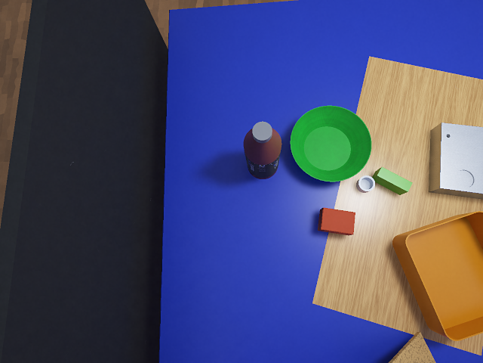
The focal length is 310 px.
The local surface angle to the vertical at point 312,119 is 42 deg.
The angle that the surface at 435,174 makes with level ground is 90 deg.
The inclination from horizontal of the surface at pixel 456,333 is 90 deg.
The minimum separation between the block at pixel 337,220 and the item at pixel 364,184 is 5.0 cm.
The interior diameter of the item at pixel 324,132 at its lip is 15.4 cm.
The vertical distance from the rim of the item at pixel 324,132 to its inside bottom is 3.3 cm.
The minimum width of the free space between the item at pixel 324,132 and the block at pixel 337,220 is 5.0 cm.
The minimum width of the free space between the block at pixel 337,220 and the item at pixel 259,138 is 11.6 cm.
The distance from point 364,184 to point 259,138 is 28.0 cm.
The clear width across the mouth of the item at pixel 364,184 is 2.4 cm.
